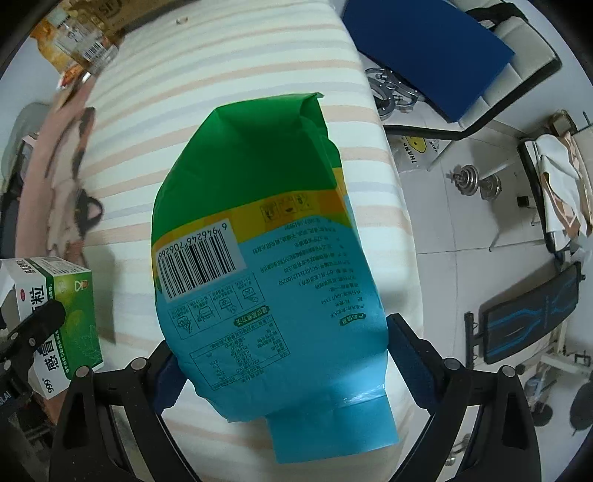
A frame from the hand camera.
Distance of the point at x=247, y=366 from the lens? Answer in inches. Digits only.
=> 3.1
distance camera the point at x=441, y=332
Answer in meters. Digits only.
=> 0.775
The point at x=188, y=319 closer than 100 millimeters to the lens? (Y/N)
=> Y.
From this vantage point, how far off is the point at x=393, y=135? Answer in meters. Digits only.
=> 0.720
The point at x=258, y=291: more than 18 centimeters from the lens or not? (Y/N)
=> N.
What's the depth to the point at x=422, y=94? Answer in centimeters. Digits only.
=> 39.2
